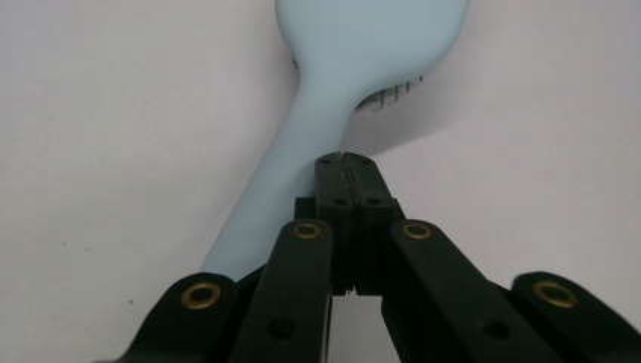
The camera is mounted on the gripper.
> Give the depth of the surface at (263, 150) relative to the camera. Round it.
I'd estimate 5 in.
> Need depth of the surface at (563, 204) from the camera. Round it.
5 in, roughly.
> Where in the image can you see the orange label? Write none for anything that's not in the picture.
none
